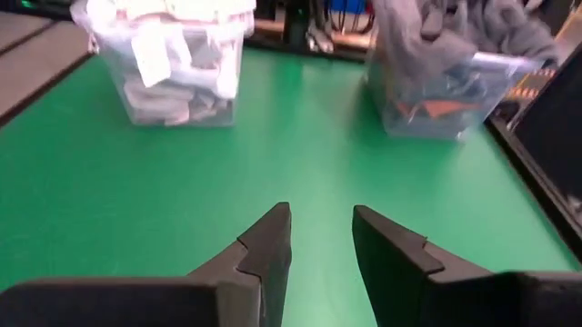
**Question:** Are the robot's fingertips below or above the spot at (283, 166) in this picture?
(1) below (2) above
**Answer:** 1

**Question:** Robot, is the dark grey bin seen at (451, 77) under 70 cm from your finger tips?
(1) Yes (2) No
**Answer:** 1

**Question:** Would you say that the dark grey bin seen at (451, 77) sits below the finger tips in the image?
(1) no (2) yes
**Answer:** 1

